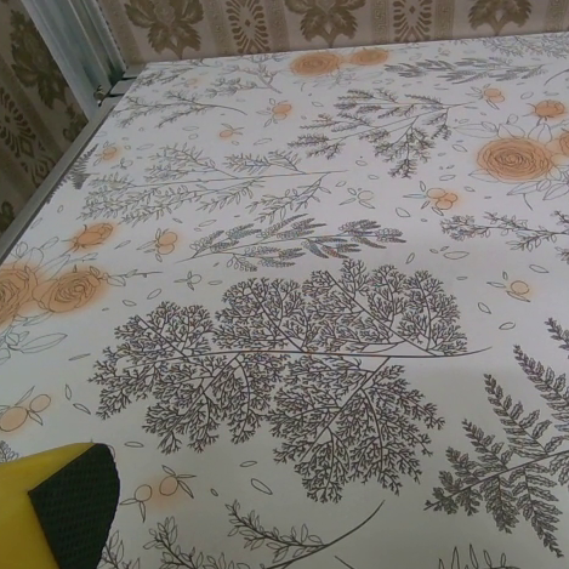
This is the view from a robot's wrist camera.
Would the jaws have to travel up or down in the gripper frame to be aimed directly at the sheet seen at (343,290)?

down

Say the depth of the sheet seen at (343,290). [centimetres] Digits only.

21.5

